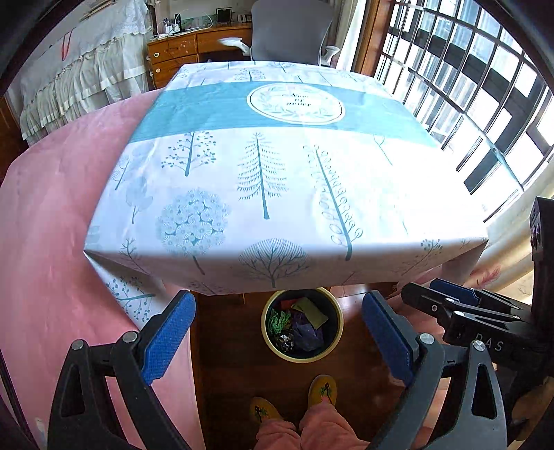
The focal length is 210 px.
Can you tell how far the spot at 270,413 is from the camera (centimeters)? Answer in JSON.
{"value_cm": 56.5}
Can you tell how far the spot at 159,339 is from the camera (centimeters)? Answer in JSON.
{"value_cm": 7.1}
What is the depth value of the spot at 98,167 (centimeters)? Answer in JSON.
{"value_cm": 44.9}
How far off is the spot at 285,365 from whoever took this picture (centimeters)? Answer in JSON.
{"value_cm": 70.3}
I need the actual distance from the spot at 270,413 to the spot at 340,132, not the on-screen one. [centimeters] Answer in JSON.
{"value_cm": 86.8}
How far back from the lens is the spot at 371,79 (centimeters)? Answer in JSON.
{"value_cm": 53.6}
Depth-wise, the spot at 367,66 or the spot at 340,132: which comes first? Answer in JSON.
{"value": "spot at 340,132"}
